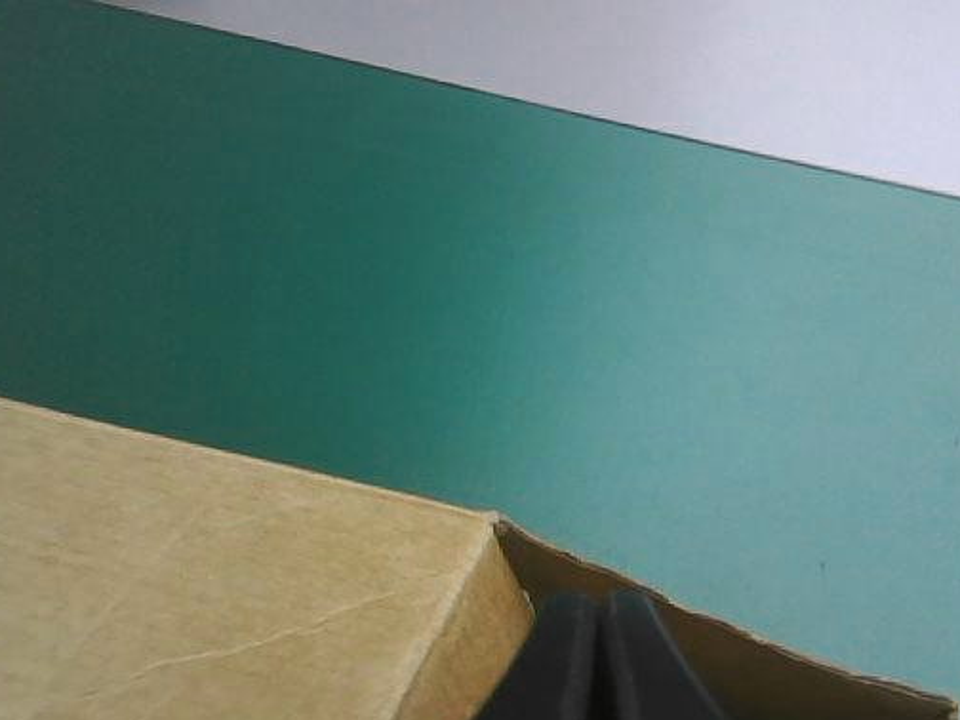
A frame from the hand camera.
In a straight line, how far is the teal-green cover at pixel [880, 420] from the fingertips in mm? -> around 346 mm
